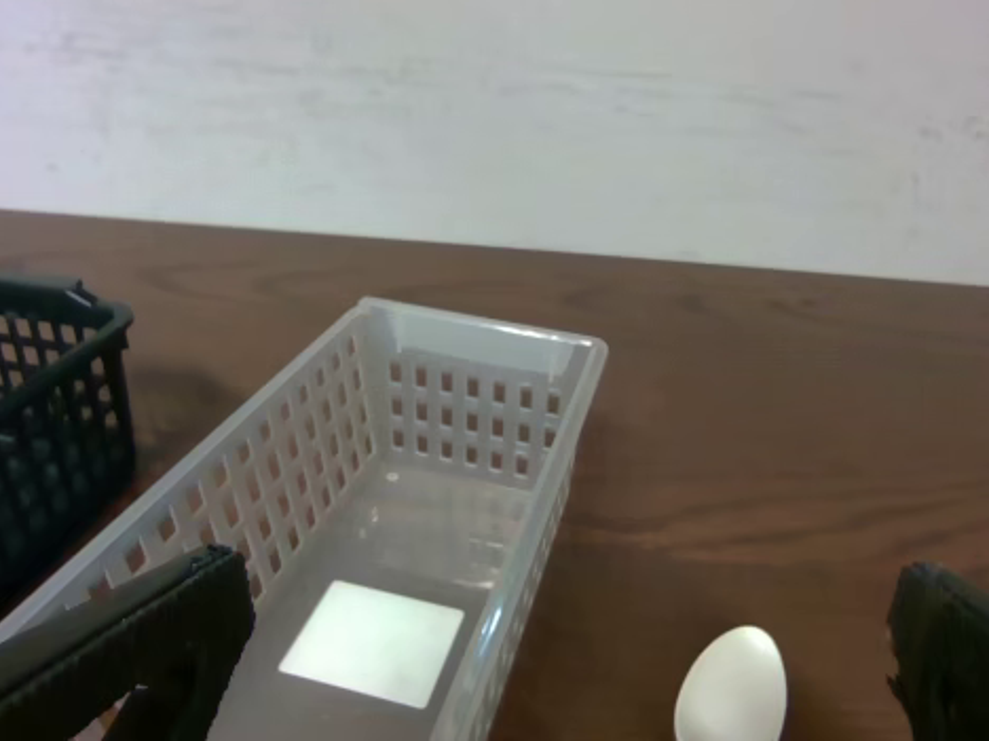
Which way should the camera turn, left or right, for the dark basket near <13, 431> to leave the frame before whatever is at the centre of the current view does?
right
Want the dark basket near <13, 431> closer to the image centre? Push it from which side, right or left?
left
